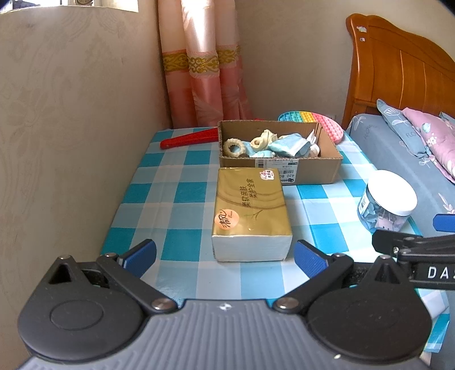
(1) If you stood in front of the camera facing into its lens, which hand would be on the side of the white lid: left or right?
Solution: left
(2) When the white lid is pulled away from the gold tissue pack, which side of the white lid goes first, left or right?
Solution: right
